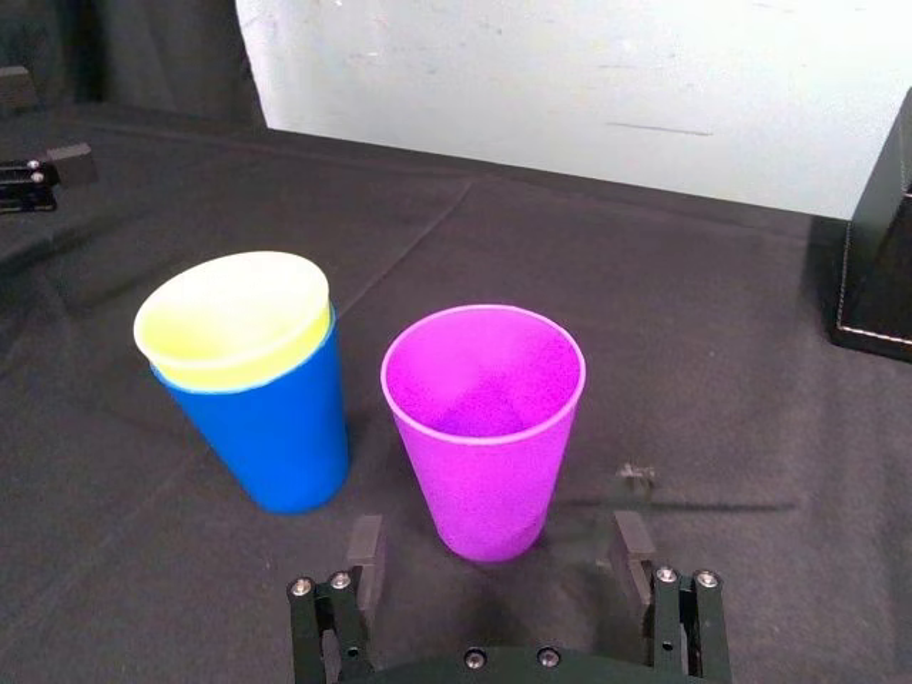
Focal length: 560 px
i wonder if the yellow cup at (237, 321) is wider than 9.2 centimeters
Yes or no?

no

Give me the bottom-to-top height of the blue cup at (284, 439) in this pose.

around 8 centimeters

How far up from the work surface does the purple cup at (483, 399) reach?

around 8 centimeters

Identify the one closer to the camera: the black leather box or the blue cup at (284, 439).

the blue cup

